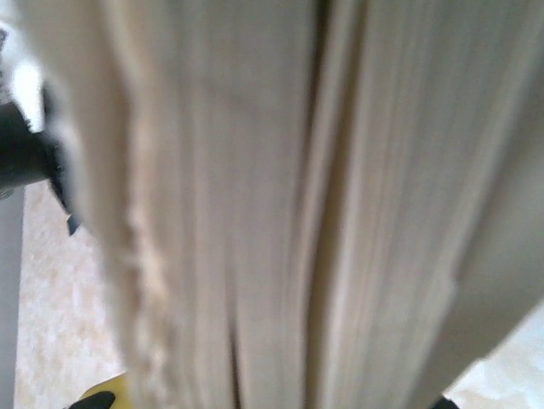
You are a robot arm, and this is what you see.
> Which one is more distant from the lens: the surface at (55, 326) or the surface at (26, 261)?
the surface at (26, 261)
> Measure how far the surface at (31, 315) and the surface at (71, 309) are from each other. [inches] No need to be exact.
approx. 7 in
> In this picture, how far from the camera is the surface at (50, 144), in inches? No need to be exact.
approx. 10 in
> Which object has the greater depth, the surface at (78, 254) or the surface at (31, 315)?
the surface at (31, 315)
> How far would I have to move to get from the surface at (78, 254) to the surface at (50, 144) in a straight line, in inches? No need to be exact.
approx. 13 in
